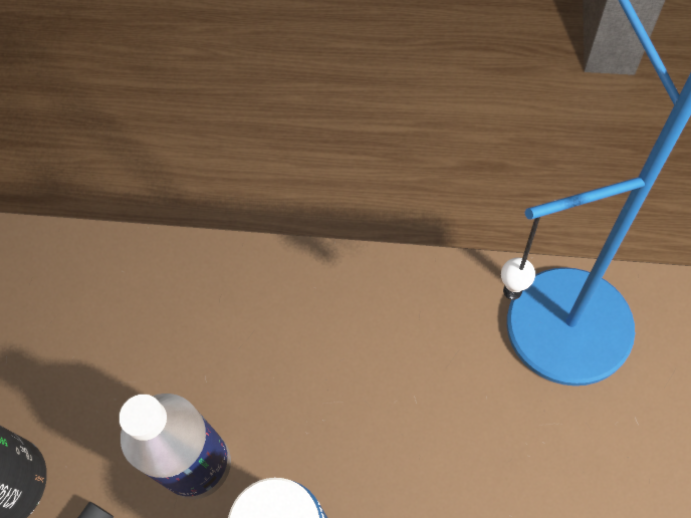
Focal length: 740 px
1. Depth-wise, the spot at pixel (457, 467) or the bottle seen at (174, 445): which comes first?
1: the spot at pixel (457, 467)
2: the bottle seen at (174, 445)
2
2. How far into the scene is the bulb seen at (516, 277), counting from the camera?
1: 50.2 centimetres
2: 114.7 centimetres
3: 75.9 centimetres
1
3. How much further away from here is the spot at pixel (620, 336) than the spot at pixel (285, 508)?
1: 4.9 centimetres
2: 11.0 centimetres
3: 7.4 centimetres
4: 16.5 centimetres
4
